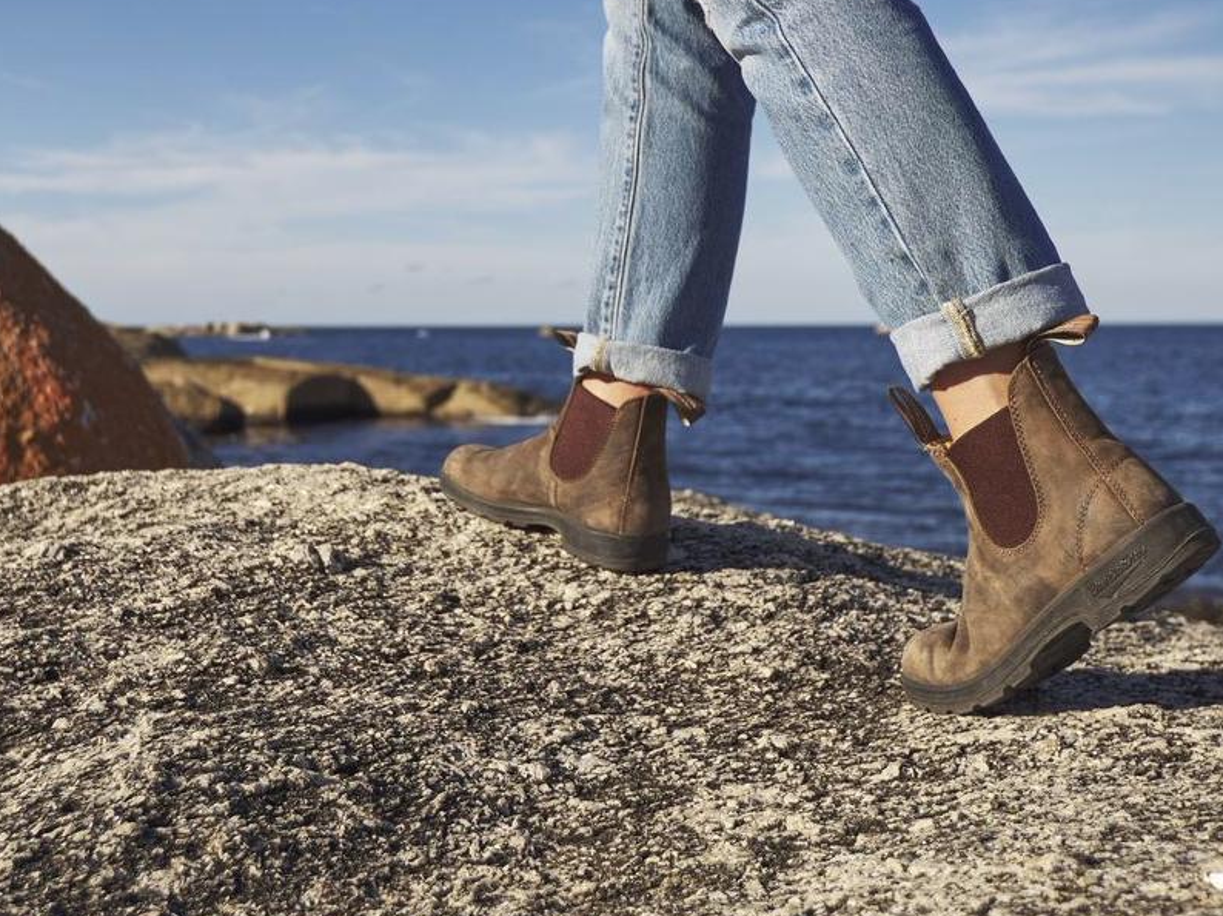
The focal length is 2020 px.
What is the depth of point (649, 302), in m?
1.756
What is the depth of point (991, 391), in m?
1.458
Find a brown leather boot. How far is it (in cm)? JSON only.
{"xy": [1043, 536], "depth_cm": 145.8}
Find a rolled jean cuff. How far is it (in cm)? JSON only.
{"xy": [988, 320], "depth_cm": 142.9}
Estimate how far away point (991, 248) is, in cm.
143.4
